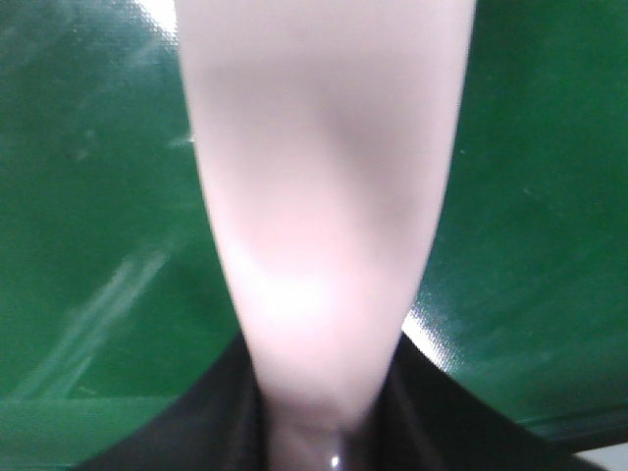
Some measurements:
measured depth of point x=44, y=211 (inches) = 6
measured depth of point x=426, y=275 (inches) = 6
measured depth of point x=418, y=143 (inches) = 3
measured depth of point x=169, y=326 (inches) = 7
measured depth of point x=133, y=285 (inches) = 6
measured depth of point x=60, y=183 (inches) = 6
